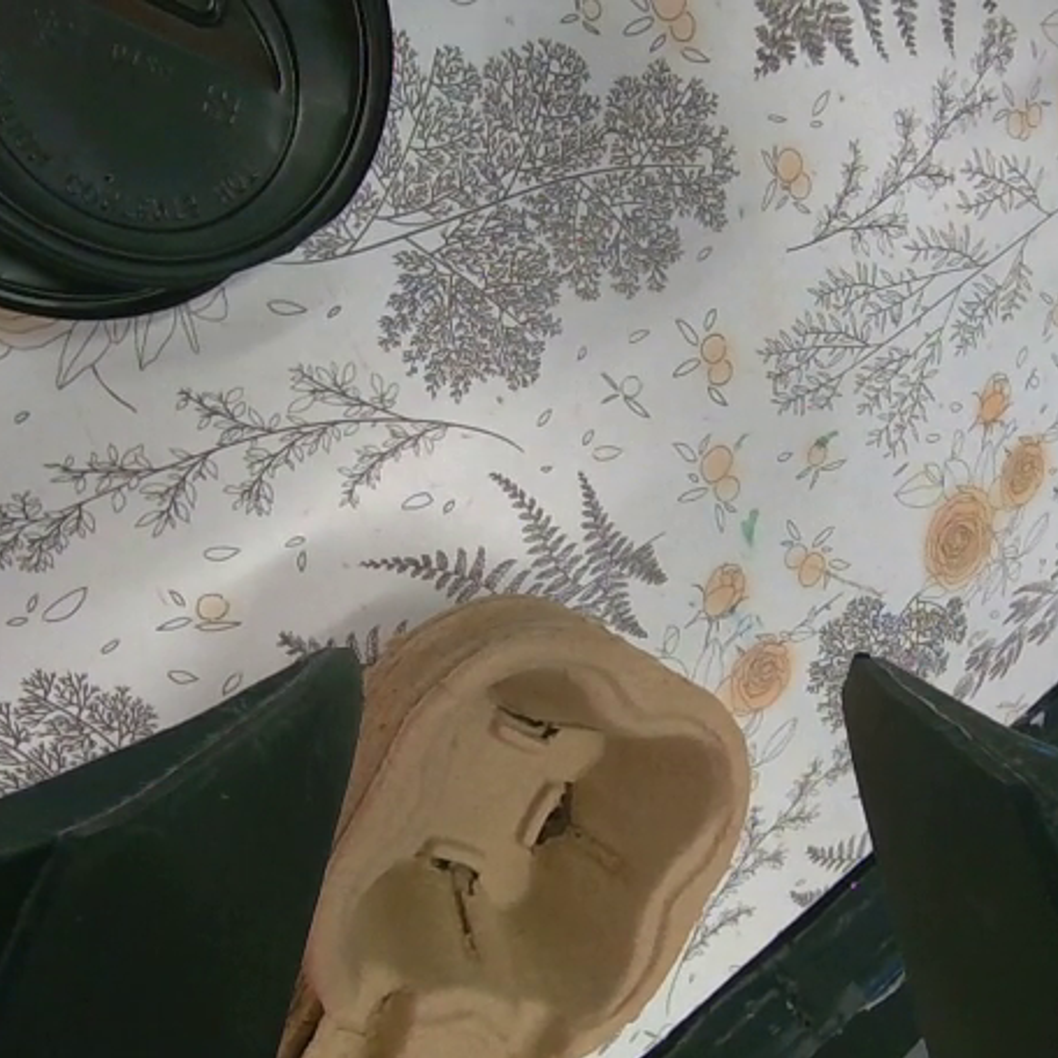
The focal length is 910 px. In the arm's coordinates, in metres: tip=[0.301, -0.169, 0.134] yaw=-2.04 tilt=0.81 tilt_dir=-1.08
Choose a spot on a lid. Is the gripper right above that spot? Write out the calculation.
Lid: pixel (142, 140)
Going straight down, the gripper lands at: (384, 540)
Offset right in the picture: about -0.051 m
Offset up in the picture: about 0.092 m
Picture right, in the arm's axes = (cos(yaw), sin(yaw)) = (cos(-2.04), sin(-2.04)) = (-0.452, -0.892)
Picture up, in the arm's axes = (-sin(yaw), cos(yaw)) = (0.892, -0.452)
Move = offset right * picture right + offset up * picture up = -0.051 * (-0.452, -0.892) + 0.092 * (0.892, -0.452) = (0.105, 0.004) m
Goal = tip + move = (0.301, -0.169) + (0.105, 0.004) = (0.406, -0.165) m
Distance to move = sqrt(0.105^2 + 0.004^2) = 0.105 m
Lined up (within 0.02 m)? 0.105 >= 0.02, so no
